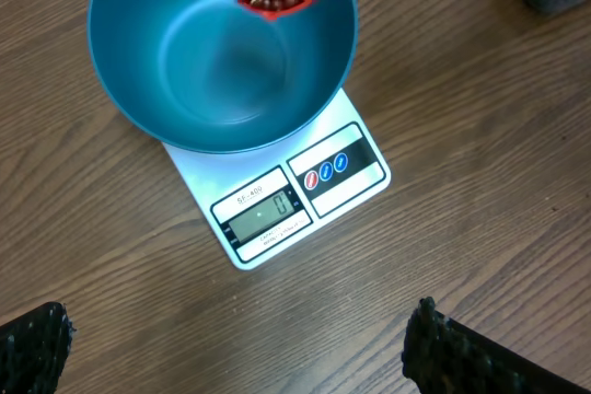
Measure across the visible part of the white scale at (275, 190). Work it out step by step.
Actual span ≈ 15.1 cm
Edges: (202, 210), (361, 119)
Span in the image = √((361 − 202)² + (210 − 119)²) = 183 px
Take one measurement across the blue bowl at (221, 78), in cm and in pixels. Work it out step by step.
Actual span ≈ 15.1 cm
Edges: (99, 76), (345, 76)
Span in the image = 345 − 99 = 246 px
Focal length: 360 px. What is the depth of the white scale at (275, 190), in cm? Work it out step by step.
Depth = focal length × actual span / span in the image = 360 × 15.1 / 183 = 29.7 cm
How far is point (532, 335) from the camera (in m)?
0.30
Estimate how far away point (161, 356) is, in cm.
29.9
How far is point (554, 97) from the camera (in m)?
0.32
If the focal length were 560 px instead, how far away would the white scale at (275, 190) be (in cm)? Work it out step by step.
Depth = focal length × actual span / span in the image = 560 × 15.1 / 183 = 46.2 cm
